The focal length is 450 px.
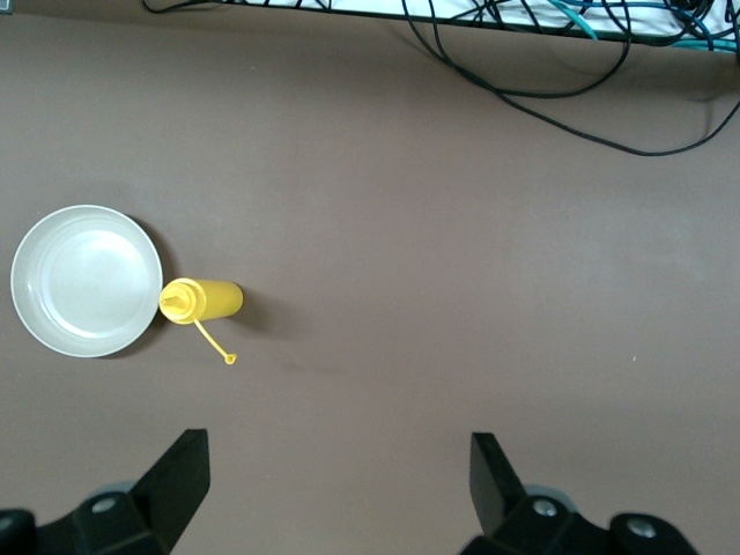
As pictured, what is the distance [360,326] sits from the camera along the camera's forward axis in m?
0.596

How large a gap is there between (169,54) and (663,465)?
86.3cm

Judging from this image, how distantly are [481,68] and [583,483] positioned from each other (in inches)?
22.47

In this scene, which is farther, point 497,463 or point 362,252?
point 362,252

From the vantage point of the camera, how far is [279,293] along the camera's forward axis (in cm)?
59.8

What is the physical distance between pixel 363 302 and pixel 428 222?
13.7cm

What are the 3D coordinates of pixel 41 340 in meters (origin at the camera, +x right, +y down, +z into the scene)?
(-0.433, 0.080, 0.578)

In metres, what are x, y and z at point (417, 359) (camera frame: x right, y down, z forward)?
(0.060, 0.106, 0.595)

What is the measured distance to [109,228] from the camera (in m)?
0.592

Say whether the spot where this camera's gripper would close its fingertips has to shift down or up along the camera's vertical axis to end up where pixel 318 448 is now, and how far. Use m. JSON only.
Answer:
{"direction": "down", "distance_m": 0.165}

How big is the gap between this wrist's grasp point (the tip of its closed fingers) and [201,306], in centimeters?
34.3

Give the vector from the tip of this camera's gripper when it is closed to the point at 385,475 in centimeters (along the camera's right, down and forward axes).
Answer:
(2.8, 20.2, 43.0)

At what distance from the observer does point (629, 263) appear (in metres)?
0.592

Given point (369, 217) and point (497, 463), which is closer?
point (497, 463)

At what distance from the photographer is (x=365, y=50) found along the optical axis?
600 millimetres

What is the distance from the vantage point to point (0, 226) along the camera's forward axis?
605 millimetres

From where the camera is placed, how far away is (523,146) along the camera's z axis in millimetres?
596

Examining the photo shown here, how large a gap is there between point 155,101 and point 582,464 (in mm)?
753

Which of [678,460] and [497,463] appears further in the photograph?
[678,460]

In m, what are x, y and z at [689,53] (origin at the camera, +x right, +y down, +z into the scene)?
(0.425, -0.303, 0.595)

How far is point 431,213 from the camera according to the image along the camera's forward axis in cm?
59.6

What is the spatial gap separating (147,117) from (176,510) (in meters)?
0.611

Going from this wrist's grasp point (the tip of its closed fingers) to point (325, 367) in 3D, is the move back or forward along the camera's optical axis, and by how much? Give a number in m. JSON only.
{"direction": "forward", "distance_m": 0.433}

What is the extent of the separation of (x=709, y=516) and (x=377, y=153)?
0.651 meters

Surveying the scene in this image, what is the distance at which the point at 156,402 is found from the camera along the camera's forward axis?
60.0cm
